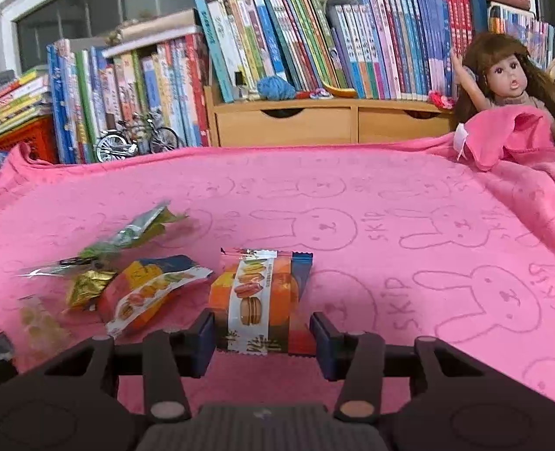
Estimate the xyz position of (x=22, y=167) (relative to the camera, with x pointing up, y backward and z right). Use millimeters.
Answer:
(131, -527, -540)

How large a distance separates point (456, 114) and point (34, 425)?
58.8cm

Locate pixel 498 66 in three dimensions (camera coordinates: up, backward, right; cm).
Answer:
(23.4, -34.9, 32.3)

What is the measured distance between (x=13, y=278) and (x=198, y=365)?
0.300m

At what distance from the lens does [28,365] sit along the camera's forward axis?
16.4cm

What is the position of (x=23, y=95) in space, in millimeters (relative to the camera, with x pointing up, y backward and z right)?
(301, -517, -563)

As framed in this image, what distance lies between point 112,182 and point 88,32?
2.142 feet

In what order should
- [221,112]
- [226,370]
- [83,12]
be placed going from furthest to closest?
[83,12] > [221,112] > [226,370]

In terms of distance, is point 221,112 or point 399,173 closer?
point 399,173

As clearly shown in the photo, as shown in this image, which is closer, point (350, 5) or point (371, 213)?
point (371, 213)

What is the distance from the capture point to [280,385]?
6.30 inches

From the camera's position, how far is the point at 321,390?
15.5cm

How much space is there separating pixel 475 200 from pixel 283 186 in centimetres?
23.7

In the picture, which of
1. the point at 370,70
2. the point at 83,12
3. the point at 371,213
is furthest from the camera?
the point at 83,12

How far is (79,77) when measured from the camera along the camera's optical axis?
532 mm

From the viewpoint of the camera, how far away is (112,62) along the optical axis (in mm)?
537

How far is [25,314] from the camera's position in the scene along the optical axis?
7.28 inches

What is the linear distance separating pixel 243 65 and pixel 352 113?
0.727ft

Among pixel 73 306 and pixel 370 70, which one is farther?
pixel 370 70

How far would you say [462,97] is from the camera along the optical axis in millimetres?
431

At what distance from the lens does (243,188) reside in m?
0.404

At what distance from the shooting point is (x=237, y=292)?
13.8 centimetres

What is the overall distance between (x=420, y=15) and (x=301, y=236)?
0.482m
